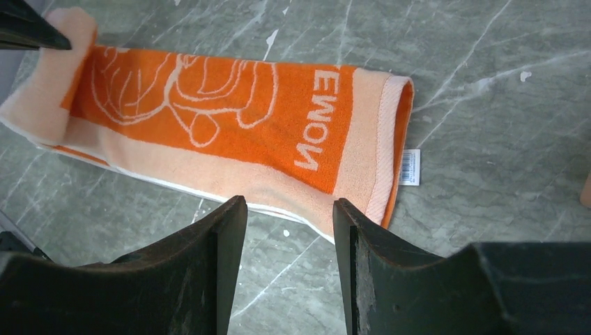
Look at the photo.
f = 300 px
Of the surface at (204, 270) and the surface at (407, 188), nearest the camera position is the surface at (204, 270).
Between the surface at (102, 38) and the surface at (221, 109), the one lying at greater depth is the surface at (102, 38).
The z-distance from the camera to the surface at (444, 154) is 277 mm.
